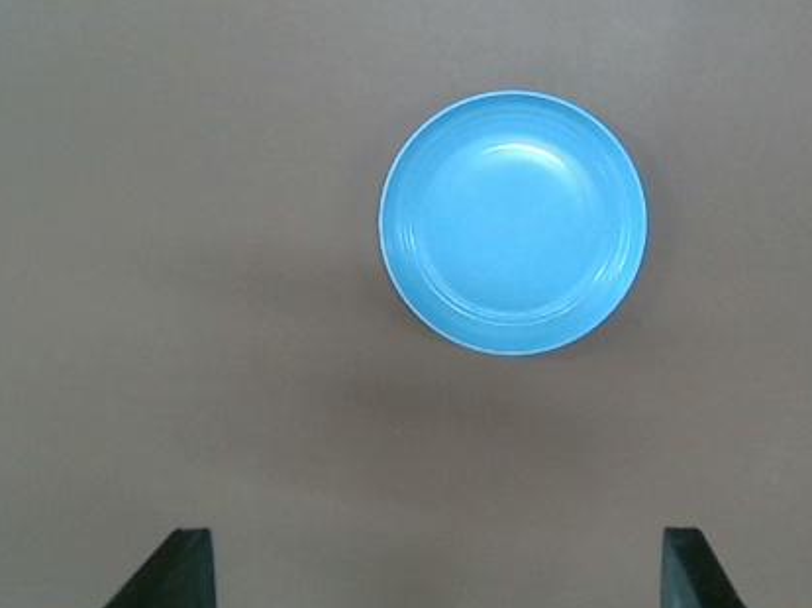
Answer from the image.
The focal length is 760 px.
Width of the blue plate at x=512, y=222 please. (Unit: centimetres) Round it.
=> 20 centimetres.
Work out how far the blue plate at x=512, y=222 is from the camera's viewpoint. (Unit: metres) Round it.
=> 0.58 metres.
